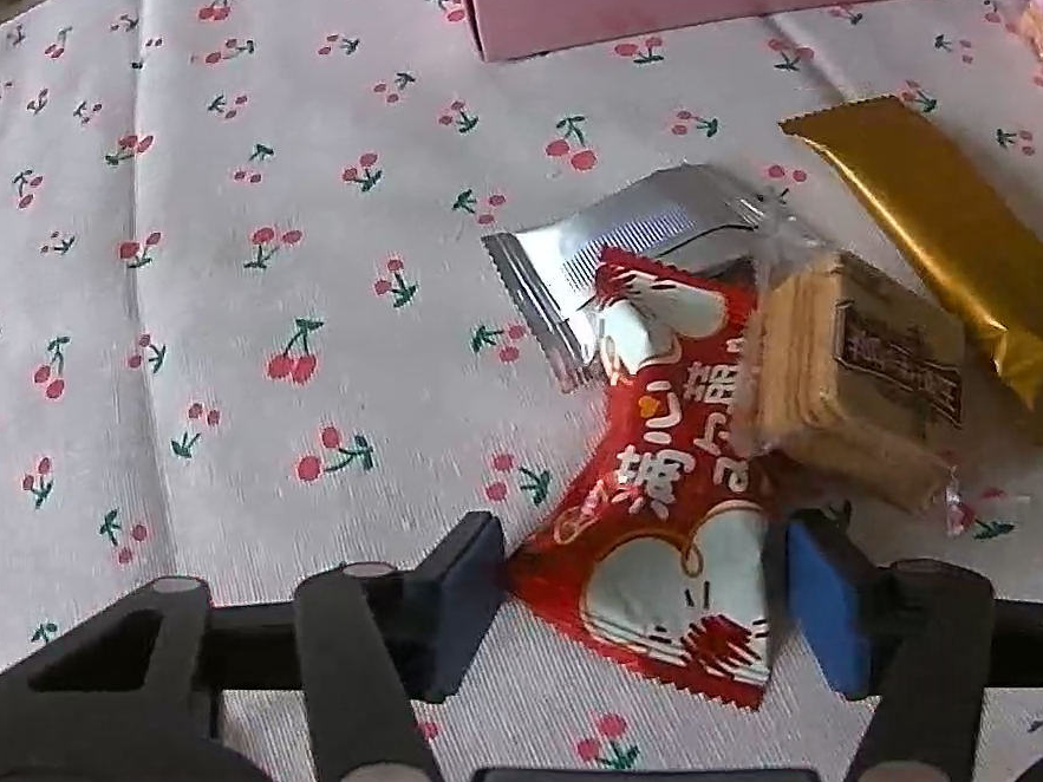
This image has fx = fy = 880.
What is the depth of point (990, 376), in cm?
17.8
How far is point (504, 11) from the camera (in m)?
0.223
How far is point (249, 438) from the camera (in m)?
0.179
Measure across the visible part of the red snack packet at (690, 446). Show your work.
Real size ≈ 7.4 cm
Opposite edges: (624, 666), (740, 286)
Apparent size = √((740 − 624)² + (666 − 286)²) = 397 px
